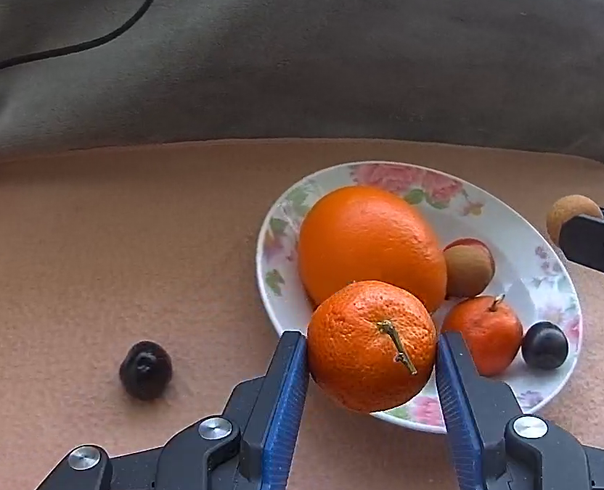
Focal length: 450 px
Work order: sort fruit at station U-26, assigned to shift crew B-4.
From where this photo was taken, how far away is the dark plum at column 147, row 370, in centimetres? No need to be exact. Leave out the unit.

17

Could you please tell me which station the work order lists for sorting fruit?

The work order lists station U-26.

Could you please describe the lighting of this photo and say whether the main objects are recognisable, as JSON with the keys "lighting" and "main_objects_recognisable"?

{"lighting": "soft and fairly even", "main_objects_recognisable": true}

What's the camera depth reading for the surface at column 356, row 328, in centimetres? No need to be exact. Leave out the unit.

11

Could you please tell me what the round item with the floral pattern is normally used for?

Serving or holding food

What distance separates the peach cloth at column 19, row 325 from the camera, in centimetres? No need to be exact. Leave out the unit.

19

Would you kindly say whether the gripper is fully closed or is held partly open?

Partly open, around an orange fruit

